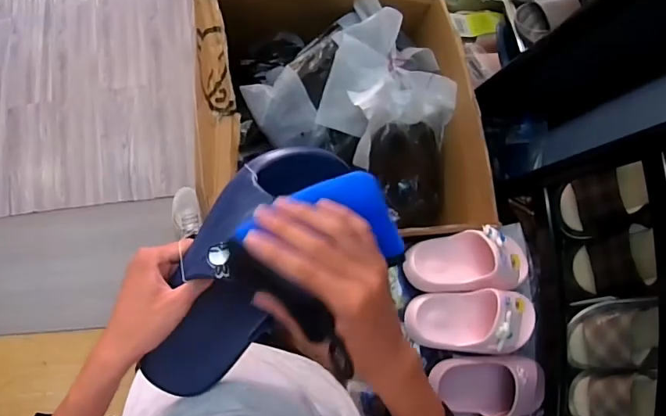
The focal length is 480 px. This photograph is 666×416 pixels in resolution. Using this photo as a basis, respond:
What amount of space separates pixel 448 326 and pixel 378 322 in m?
0.435

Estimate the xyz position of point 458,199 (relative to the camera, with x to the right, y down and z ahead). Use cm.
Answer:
(25.6, -2.2, 95.1)

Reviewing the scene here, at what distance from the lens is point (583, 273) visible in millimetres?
734

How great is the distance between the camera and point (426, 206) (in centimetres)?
100.1

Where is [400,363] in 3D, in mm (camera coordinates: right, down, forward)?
(62, 129, 396)

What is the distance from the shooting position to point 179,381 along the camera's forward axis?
43.4 cm

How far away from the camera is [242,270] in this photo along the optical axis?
37.6 centimetres

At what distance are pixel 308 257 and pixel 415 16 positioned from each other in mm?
819

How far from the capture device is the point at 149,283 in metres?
0.401

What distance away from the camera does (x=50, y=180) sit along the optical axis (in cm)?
141.2

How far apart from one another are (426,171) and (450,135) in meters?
0.096

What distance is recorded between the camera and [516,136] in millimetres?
980

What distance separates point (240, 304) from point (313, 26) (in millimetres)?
773

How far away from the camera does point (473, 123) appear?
854mm

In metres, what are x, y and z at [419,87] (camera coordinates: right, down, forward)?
(0.183, -0.240, 0.943)

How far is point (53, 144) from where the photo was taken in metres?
1.417
